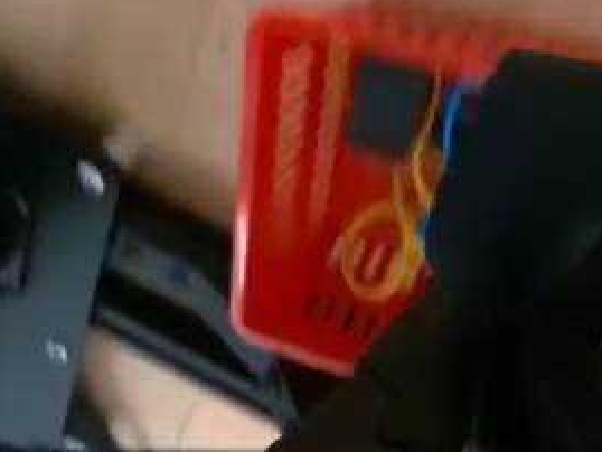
Checking: how far is the small black clip at x=390, y=108 from my camera right now?
Somewhere near 0.192 meters.
Checking: how far is point x=292, y=70 from my camera right now?
Somewhere near 0.194 meters.
Checking: how far is point x=339, y=227 from my camera right now?
Somewhere near 0.263 meters.
Checking: how far is point x=10, y=83 from my camera right now?
Somewhere near 0.292 meters.
Checking: how far is point x=41, y=377 from my camera right now?
Somewhere near 0.355 meters.
Checking: how far is point x=186, y=162 from my camera right now?
Somewhere near 0.282 meters.
Range to point x=108, y=168?
0.264 meters from the camera.
